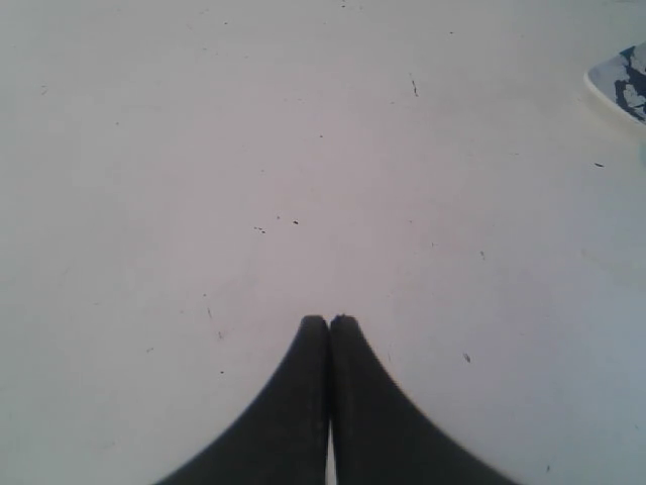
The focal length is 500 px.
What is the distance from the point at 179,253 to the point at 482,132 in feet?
0.86

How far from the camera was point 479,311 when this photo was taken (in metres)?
0.28

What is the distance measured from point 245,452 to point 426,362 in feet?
0.68

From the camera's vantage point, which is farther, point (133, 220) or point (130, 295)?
point (133, 220)

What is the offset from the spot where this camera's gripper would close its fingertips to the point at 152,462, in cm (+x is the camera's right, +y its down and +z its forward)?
(-7.5, 7.3, 9.9)

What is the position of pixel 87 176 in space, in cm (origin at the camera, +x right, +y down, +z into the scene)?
(-16.4, -3.1, 35.0)

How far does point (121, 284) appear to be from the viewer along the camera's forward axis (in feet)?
0.93

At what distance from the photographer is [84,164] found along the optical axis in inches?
14.18

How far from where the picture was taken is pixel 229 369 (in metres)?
0.25

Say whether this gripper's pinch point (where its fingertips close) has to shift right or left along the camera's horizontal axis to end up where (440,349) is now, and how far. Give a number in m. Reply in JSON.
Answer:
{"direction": "right", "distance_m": 0.061}

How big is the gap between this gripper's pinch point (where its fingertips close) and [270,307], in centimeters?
16.1

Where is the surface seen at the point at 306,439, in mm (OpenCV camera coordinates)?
(-2, 30, 69)

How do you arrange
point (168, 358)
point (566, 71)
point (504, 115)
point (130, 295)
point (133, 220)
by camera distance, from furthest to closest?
1. point (566, 71)
2. point (504, 115)
3. point (133, 220)
4. point (130, 295)
5. point (168, 358)

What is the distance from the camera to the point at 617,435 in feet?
0.77

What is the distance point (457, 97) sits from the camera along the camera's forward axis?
450 millimetres

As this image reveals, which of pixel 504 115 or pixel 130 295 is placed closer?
pixel 130 295

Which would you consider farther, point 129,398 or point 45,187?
point 45,187

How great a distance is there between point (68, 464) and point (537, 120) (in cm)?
41.0

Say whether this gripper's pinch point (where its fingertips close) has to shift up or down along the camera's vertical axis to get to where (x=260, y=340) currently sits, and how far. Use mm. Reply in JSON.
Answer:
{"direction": "down", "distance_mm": 31}

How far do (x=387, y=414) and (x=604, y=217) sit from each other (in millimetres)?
327

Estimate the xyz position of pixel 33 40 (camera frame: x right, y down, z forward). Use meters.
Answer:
(-0.279, -0.174, 0.488)

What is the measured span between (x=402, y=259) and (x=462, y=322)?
5.3 centimetres

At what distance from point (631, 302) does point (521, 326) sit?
2.83 inches

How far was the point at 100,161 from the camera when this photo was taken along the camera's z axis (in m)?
0.36

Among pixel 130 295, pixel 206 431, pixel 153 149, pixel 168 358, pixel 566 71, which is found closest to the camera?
pixel 206 431

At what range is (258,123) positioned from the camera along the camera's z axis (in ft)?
1.33

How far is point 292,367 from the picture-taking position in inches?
3.56
